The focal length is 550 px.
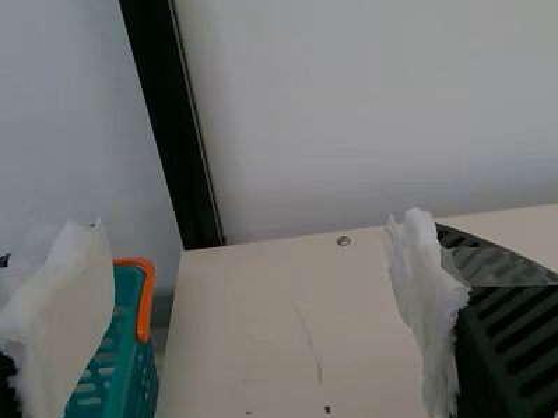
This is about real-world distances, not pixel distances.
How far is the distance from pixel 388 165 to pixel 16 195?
40.5 centimetres

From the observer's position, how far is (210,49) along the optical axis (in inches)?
20.79

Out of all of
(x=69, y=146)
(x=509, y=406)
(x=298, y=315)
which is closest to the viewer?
(x=509, y=406)

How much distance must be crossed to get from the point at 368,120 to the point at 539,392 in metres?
0.510

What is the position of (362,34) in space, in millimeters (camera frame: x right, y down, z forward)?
(80, -166, 525)

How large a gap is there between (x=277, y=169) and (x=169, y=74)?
0.522 feet

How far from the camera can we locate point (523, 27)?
52.7cm

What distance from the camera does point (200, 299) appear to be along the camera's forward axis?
51.0 centimetres

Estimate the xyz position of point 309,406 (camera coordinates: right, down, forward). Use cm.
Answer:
(2.3, 14.6, 39.7)

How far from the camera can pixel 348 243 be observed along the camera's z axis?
1.833ft

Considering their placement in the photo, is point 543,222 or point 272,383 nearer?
point 272,383

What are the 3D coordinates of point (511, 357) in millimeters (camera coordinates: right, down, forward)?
(36, 23, 81)

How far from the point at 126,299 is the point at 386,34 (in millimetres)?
348

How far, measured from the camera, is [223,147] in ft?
1.900

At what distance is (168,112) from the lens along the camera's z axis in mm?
510

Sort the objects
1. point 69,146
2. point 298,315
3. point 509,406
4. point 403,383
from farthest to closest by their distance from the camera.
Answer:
point 69,146 > point 298,315 > point 403,383 > point 509,406

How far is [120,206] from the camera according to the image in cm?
60.7

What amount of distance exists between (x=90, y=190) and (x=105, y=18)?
184 millimetres

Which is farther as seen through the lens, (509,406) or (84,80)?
(84,80)

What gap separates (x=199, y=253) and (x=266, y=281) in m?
0.090

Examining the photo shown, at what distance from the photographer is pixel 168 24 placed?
0.474 meters

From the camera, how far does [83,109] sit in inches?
21.64

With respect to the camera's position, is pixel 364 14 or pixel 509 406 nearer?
pixel 509 406
